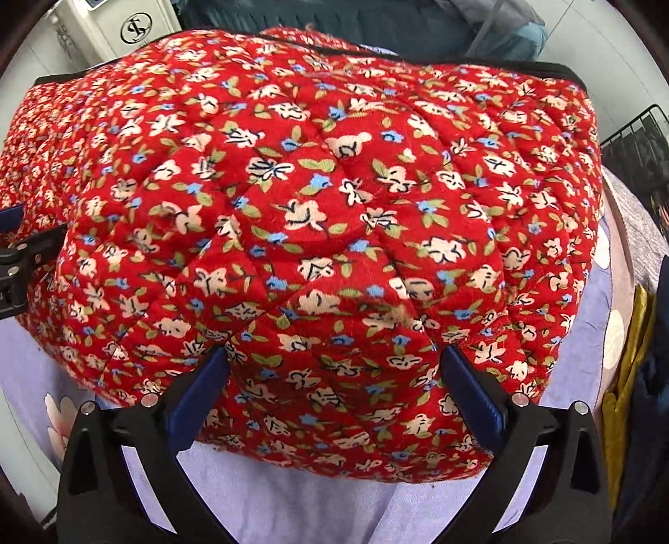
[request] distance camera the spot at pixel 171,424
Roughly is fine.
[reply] 6 cm.
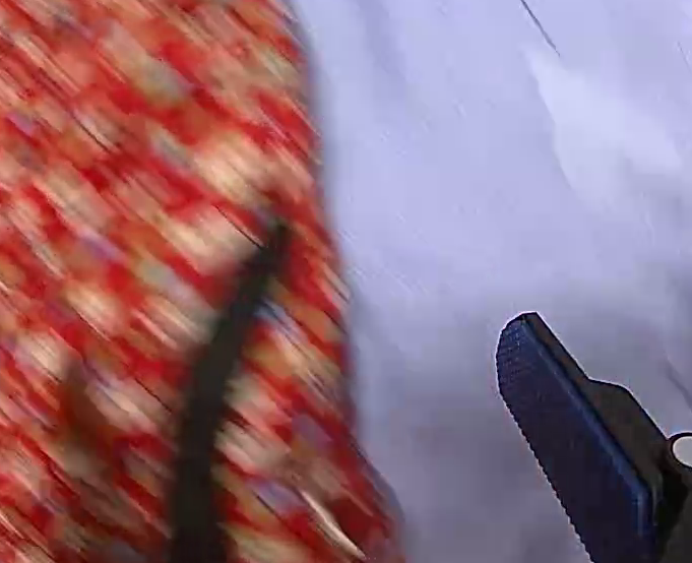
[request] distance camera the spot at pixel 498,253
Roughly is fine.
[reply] 15 cm.
